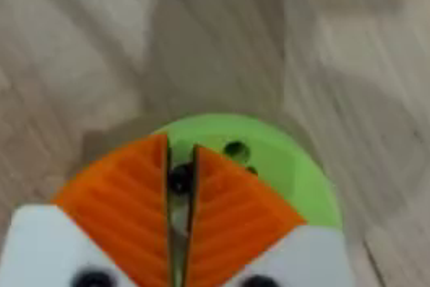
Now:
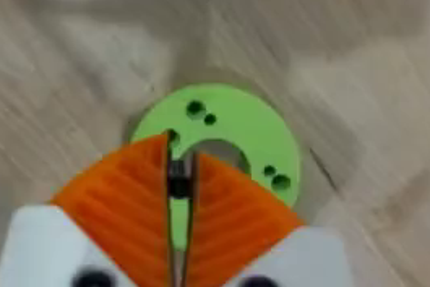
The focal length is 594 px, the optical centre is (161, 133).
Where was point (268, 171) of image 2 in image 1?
hidden
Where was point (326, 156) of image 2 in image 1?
[383, 254]
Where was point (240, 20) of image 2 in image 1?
[305, 60]
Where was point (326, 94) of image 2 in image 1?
[400, 176]
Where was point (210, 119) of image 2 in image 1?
hidden
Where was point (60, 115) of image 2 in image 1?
[36, 151]
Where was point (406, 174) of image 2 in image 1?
out of view
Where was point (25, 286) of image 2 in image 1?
on the gripper
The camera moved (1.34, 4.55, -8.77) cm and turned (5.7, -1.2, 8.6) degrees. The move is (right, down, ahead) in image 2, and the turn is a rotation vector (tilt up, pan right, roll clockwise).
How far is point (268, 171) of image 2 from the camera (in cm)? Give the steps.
Match in image 1: hidden, so can't triangulate
Depth by eye ≈ 30.4 cm
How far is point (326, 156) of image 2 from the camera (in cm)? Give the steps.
Match in image 1: (383, 254)
Lens distortion: small
With the camera's turn undone = (383, 254) rotated by (-5.7, 1.2, -8.6) degrees = (423, 281)
Parallax in y = 281 − 156 = 125 px
Pixels from centre = 281 − 133 = 148 px
Depth = (focal length × move down − pixels from centre × move ahead) ÷ parallax = (594 × 4.55 − 148 × (-8.77)) ÷ 125 = (2702.7 − (-1297.96)) ÷ 125 = 4000.66 ÷ 125 = 32.0 cm
